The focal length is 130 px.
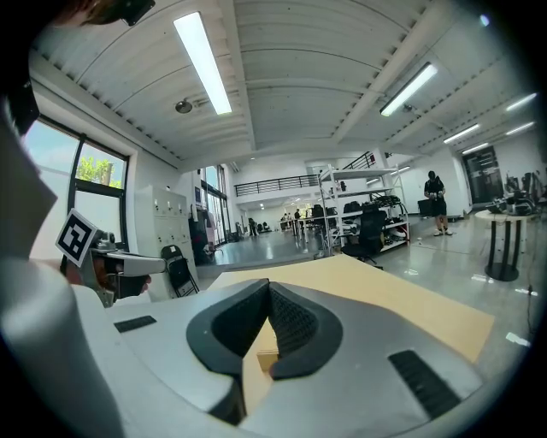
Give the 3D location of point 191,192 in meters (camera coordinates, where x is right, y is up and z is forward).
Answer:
(-2.119, 0.670, 2.998)

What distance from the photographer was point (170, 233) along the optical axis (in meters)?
1.630

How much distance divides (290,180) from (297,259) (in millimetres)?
2805

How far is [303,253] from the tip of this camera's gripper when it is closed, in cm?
265.3

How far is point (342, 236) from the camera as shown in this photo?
198.0 cm

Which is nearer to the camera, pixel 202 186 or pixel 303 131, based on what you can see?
pixel 303 131

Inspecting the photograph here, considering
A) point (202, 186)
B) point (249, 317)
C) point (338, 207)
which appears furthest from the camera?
point (202, 186)

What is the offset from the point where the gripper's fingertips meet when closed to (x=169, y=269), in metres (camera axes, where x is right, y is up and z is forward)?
(-1.344, -0.611, 1.259)

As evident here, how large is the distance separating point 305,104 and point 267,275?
2346 millimetres

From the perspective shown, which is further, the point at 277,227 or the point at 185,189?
the point at 277,227

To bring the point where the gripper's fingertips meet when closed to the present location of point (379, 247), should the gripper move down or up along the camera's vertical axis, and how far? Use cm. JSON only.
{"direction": "down", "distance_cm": 35.5}

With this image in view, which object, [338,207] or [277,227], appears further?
[277,227]

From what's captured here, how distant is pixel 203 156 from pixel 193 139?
0.542 meters

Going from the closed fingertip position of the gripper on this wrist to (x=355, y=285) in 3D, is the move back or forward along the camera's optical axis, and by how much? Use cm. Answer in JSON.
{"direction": "forward", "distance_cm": 38.9}

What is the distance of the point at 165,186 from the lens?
2083 millimetres

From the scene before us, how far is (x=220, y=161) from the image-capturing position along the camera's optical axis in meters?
2.511

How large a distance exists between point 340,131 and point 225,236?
4258 millimetres

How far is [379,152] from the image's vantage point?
2.591 metres

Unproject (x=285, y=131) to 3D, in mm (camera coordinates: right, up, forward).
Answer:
(264, 1704, 2224)

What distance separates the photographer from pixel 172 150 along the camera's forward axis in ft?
6.628

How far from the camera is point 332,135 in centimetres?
244.8

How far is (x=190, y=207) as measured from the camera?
2841 millimetres

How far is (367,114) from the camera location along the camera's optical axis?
5.526ft

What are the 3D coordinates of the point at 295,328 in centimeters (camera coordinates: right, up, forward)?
(1.6, -7.8, 7.3)

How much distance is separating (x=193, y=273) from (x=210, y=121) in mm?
2606

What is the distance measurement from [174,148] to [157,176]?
0.657 meters

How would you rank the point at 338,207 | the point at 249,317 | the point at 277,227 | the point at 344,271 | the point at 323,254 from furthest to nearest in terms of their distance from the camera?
the point at 277,227
the point at 323,254
the point at 338,207
the point at 344,271
the point at 249,317
